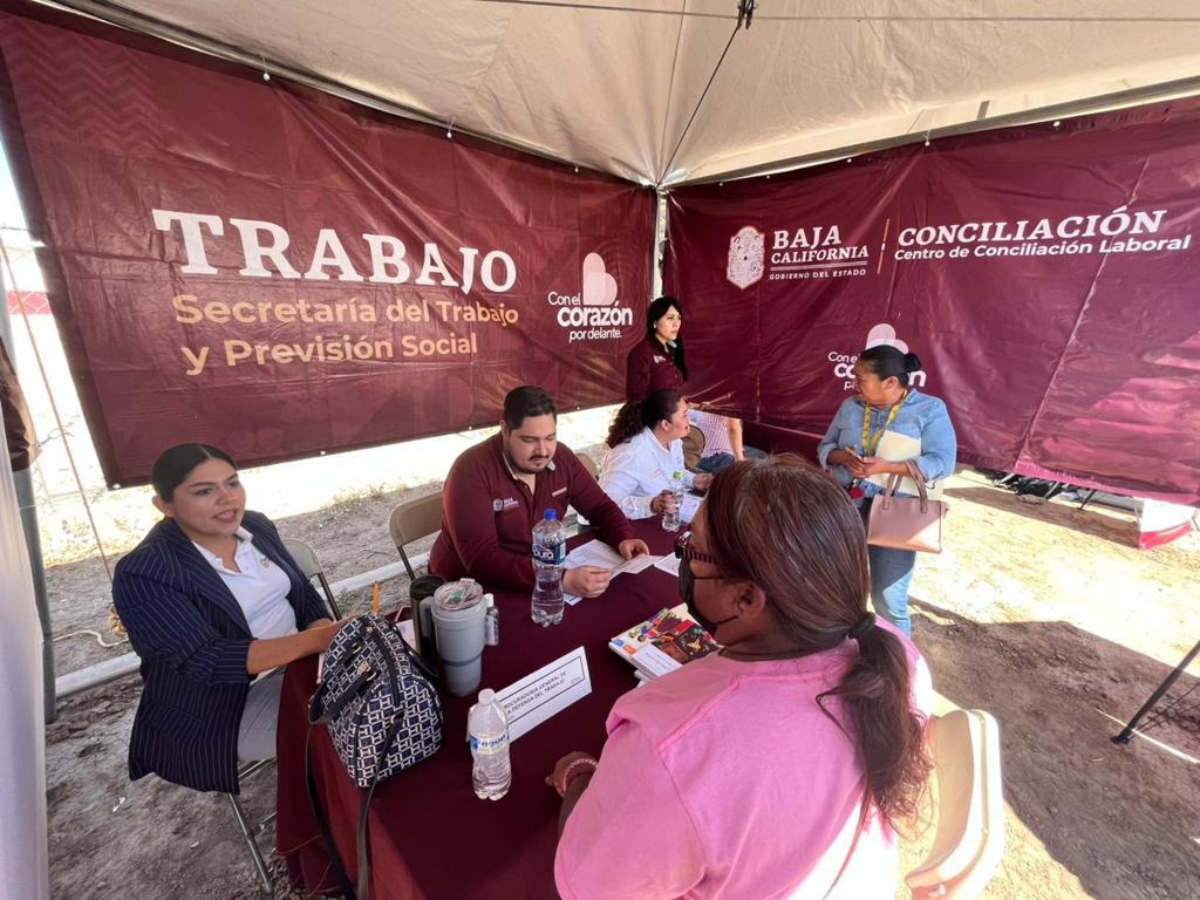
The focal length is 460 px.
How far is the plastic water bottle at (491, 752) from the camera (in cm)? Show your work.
Opposite edges: (485, 688), (491, 800)
Real size ~ 21.7 cm
Apparent size = sqrt((491 - 485)**2 + (800 - 688)**2) = 112 px
Distance = focal length * real size / apparent size = 460 * 21.7 / 112 = 89.1 cm
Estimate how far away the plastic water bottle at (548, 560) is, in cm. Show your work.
Opposite edges: (549, 508), (548, 627)
Real size ~ 37.7 cm
Apparent size = sqrt((549 - 548)**2 + (627 - 508)**2) = 119 px
Distance = focal length * real size / apparent size = 460 * 37.7 / 119 = 145.7 cm
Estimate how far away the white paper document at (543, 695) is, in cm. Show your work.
Opposite edges: (505, 716), (588, 670)
Real size ~ 22.3 cm
Apparent size = sqrt((588 - 505)**2 + (716 - 670)**2) = 95 px
Distance = focal length * real size / apparent size = 460 * 22.3 / 95 = 108.0 cm
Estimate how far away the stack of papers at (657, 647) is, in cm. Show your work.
Opposite edges: (609, 643), (717, 648)
Real size ~ 29.9 cm
Apparent size = sqrt((717 - 609)**2 + (648 - 643)**2) = 108 px
Distance = focal length * real size / apparent size = 460 * 29.9 / 108 = 127.4 cm
